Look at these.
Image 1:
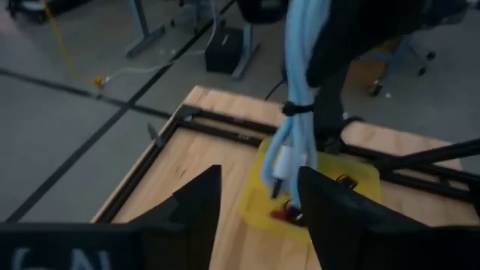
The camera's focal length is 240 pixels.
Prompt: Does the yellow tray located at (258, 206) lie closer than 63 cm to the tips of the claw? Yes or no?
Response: Yes

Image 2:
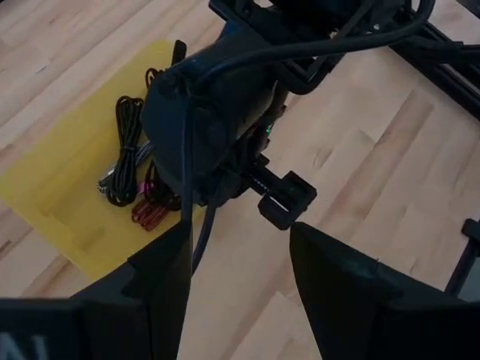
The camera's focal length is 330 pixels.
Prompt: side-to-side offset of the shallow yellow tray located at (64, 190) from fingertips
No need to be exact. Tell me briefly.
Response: Should be 19 cm to the left.

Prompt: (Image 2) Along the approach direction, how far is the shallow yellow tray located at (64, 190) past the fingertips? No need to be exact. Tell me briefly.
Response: About 27 cm, forward only.

